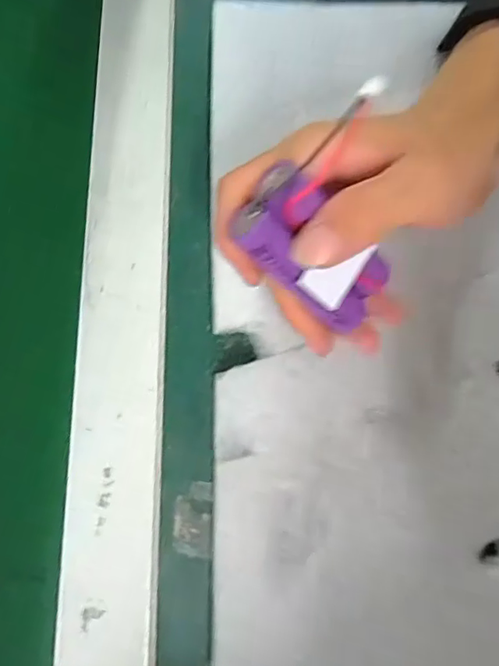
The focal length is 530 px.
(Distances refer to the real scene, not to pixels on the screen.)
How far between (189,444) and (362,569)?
0.09 metres

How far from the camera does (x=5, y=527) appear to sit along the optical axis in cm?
56.1

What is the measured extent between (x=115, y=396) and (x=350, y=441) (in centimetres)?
10.7

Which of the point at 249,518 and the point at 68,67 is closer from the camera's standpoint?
the point at 249,518

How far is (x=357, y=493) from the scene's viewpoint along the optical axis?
25.5 centimetres

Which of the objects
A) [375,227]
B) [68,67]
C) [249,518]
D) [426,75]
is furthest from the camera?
[68,67]

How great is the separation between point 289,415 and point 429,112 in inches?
5.64

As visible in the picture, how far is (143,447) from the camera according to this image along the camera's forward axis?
252mm

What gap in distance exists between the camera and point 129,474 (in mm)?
250

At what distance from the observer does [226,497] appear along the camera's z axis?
9.68 inches

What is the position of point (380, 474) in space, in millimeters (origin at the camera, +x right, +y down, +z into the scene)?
(54, 57, 257)

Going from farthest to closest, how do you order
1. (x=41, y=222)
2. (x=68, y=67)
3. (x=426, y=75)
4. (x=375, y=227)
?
(x=41, y=222) > (x=68, y=67) > (x=426, y=75) > (x=375, y=227)

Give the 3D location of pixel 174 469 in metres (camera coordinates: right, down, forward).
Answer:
(-0.036, 0.059, 0.253)

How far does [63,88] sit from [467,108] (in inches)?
16.11

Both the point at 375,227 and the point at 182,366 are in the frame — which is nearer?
the point at 375,227

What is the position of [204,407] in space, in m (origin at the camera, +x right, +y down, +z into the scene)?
(-0.023, 0.032, 0.258)

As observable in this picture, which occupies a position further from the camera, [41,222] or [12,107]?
[41,222]

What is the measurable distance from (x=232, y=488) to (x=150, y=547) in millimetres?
44

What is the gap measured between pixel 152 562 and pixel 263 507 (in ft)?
0.18

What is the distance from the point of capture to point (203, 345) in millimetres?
261

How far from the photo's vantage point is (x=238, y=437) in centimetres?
25.0

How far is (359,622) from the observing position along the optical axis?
0.25 m

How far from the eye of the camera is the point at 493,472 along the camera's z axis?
26.1cm
